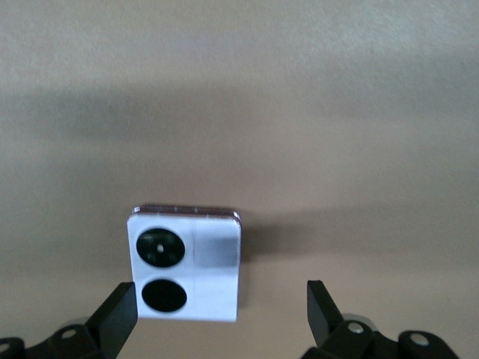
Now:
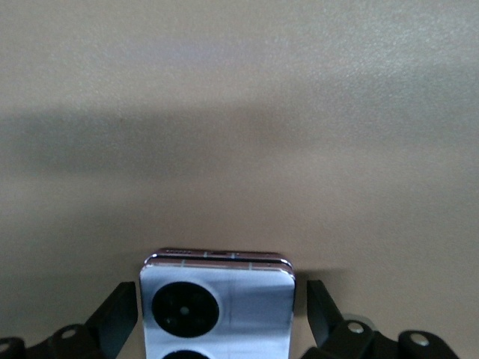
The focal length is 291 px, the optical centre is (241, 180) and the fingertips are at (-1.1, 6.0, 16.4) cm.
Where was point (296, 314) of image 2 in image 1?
[245, 255]
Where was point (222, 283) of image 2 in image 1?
[186, 229]
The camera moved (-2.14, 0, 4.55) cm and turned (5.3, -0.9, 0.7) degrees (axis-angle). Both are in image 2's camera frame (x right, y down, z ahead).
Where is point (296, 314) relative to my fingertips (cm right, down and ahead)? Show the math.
Match in image 1: (245, 255)
Lens distortion: small
Without the rotation = (245, 255) rotated by (-5.3, 0.9, -0.7) degrees = (251, 284)
Disparity in x = 251 - 296 = -45 px
Pixels from centre = 251 - 241 = 10 px
Depth = (focal length × move right - pixels from centre × move ahead) / disparity = (291 × (-2.14) - 10 × 4.55) / (-45) = (-622.74 - 45.5) / (-45) = -668.24 / (-45) = 14.8 cm
Right of the camera = (x - centre x) × depth / focal length = (296 - 241) × 14.8 / 291 = 2.8 cm
Down from the camera = (y - centre y) × depth / focal length = (314 - 180) × 14.8 / 291 = 6.8 cm
Offset = (right, down, depth) - fingertips = (2.8, 6.8, 14.8) - (-1.1, 6.0, 16.4) = (3.9, 0.8, -1.6) cm
Would closing now pinch that exact spot? maybe
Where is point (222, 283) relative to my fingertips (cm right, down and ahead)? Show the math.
Match in image 1: (186, 229)
Lens distortion: small
Without the rotation = (186, 229) rotated by (-5.3, 0.9, -0.7) degrees = (190, 258)
Disparity in x = 190 - 222 = -32 px
Pixels from centre = 190 - 241 = -51 px
Depth = (focal length × move right - pixels from centre × move ahead) / disparity = (291 × (-2.14) - (-51) × 4.55) / (-32) = (-622.74 - (-232.05)) / (-32) = -390.69 / (-32) = 12.2 cm
Right of the camera = (x - centre x) × depth / focal length = (222 - 241) × 12.2 / 291 = -0.8 cm
Down from the camera = (y - centre y) × depth / focal length = (283 - 180) × 12.2 / 291 = 4.3 cm
Offset = (right, down, depth) - fingertips = (-0.8, 4.3, 12.2) - (-1.1, 6.0, 16.4) = (0.3, -1.7, -4.2) cm
Would closing now pinch that exact spot? no
